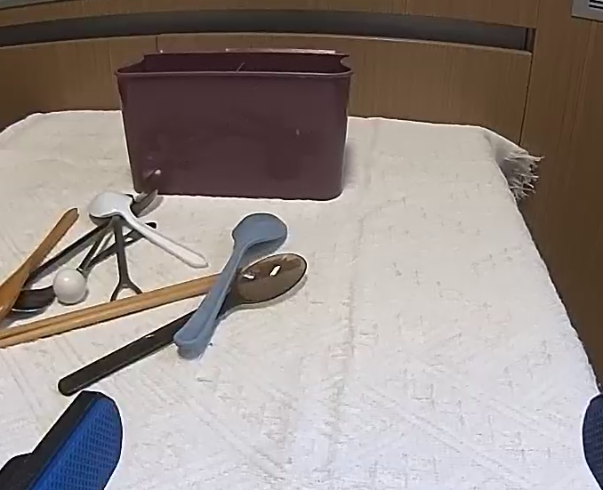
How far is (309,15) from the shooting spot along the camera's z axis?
577 mm

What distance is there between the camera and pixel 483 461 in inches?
8.80

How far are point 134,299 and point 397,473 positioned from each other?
186mm

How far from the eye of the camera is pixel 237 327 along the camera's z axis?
30.9cm

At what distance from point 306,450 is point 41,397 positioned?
0.463 feet

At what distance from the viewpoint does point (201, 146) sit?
1.395 ft

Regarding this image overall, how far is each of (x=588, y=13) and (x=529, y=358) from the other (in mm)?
450

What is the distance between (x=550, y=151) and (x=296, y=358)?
477 mm

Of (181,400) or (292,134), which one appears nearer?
(181,400)

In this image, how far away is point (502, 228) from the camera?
0.40 meters

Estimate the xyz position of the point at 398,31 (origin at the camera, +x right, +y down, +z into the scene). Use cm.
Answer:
(10.6, -23.8, 57.2)

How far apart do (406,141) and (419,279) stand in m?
0.25

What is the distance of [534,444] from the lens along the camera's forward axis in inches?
9.02

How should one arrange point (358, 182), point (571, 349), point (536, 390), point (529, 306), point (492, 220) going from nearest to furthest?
point (536, 390) < point (571, 349) < point (529, 306) < point (492, 220) < point (358, 182)

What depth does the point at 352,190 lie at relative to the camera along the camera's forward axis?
1.492 feet

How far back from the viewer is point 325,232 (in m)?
0.40

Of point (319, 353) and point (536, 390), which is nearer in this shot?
point (536, 390)

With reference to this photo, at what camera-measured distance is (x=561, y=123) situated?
0.59 m

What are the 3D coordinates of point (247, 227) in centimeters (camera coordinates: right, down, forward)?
(-3.7, -1.2, 37.6)

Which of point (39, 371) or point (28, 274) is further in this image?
point (28, 274)

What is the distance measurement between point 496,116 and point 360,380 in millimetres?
441

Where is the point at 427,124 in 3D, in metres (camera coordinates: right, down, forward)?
(0.143, -0.139, 0.607)

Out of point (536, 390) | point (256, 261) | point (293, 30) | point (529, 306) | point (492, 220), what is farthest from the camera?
point (293, 30)
